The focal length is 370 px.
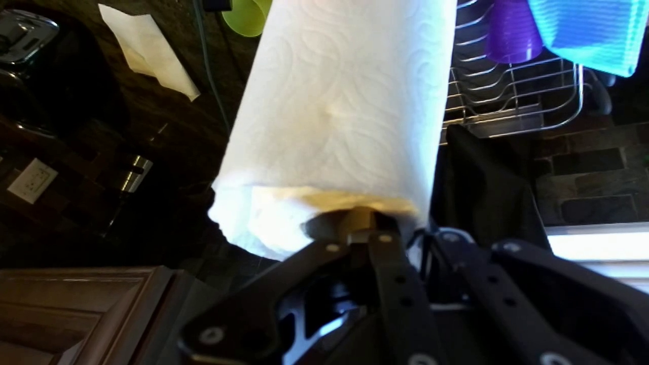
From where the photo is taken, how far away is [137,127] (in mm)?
1079

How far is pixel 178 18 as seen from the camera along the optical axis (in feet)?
2.381

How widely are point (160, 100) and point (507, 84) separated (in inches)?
31.43

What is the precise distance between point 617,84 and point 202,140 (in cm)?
94.5

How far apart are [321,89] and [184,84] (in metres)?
0.790

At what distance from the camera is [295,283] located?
0.102m

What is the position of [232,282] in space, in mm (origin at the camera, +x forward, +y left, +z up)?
(891, 227, -235)

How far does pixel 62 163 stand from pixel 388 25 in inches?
50.81

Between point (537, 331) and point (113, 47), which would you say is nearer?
point (537, 331)

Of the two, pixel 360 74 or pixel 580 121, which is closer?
pixel 360 74

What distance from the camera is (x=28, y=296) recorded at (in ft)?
1.655

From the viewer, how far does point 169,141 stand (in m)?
1.098

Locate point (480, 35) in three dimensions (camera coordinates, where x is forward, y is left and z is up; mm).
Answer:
(540, -222, 216)

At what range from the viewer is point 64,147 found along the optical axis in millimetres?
1152

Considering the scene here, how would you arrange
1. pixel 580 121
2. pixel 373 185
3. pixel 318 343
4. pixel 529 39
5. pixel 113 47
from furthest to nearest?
pixel 113 47 → pixel 580 121 → pixel 529 39 → pixel 373 185 → pixel 318 343

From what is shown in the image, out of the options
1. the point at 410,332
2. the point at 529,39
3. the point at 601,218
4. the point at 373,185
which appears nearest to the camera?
the point at 410,332

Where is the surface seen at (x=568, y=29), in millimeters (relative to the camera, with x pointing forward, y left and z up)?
(458, -296, 191)

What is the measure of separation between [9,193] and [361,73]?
124.9 cm

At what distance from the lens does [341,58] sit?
0.157 meters

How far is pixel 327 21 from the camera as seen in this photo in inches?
6.44

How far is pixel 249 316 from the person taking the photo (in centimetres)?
9.0

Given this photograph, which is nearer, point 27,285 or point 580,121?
point 27,285

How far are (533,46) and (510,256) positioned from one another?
0.490 meters
